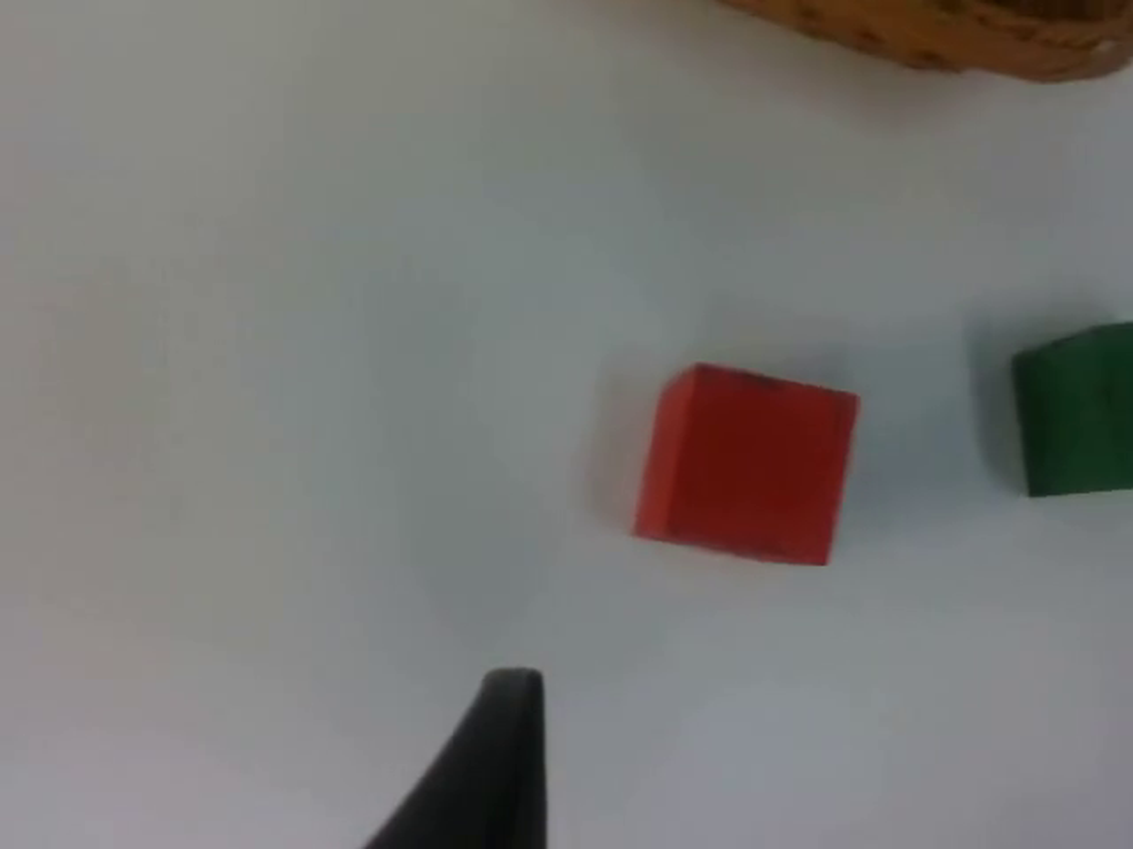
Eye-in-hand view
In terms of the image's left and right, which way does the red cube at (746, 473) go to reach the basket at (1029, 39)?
right

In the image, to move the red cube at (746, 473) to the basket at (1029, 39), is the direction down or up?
up

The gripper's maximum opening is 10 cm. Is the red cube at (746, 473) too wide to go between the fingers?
no

